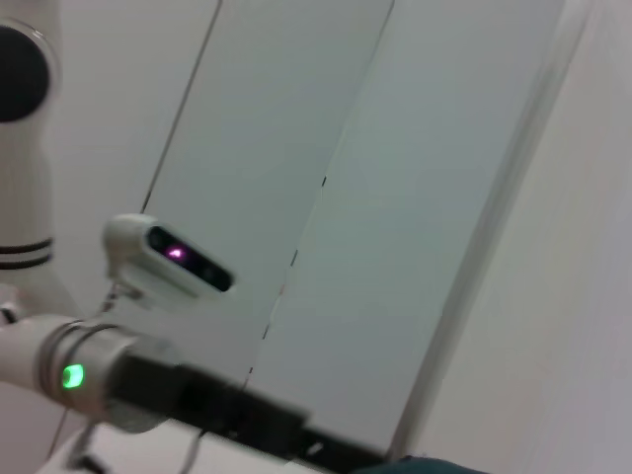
Along the viewing axis, pixel (x=3, y=451) lies beyond pixel (x=118, y=58) by 0.19 m.
The camera sees pixel (x=247, y=140) at a depth of 1.20 m.
The image puts pixel (x=245, y=25) at a depth of 1.18 m.
Pixel (x=249, y=131) lies at roughly 1.20 m from the camera.
